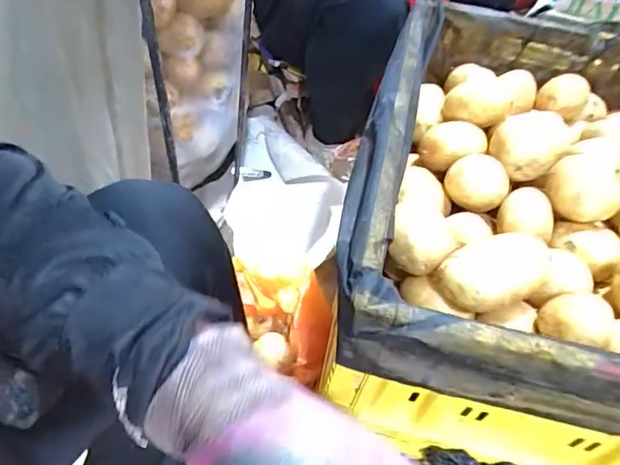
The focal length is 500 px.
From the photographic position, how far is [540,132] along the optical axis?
0.681m

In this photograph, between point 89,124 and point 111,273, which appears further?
point 89,124

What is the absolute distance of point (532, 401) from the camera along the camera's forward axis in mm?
432

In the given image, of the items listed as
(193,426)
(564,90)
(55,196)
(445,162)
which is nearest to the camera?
(193,426)

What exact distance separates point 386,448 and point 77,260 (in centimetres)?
16.8

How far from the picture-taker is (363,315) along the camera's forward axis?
0.404m

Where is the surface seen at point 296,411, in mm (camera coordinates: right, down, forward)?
(-6, 73, 203)

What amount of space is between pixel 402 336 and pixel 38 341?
26.9cm

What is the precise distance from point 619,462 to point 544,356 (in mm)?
220

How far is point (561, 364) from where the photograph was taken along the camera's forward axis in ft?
1.291

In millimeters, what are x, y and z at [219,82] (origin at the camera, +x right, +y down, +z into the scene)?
(-154, -252, 849)

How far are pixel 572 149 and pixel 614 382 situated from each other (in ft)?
1.115

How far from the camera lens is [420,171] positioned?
653 mm

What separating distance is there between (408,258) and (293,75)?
729 millimetres

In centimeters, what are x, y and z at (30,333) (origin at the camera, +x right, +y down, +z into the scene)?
(-13.6, 4.9, 23.2)

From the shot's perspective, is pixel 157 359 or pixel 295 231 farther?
pixel 295 231

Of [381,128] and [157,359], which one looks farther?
[381,128]

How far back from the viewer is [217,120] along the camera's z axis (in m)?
0.929

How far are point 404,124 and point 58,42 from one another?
1.192ft

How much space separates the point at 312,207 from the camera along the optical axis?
1.122 m

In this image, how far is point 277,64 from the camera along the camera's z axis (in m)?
1.170

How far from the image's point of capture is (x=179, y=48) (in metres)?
0.784

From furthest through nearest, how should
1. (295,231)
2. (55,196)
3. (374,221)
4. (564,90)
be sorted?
(295,231) > (564,90) > (374,221) > (55,196)
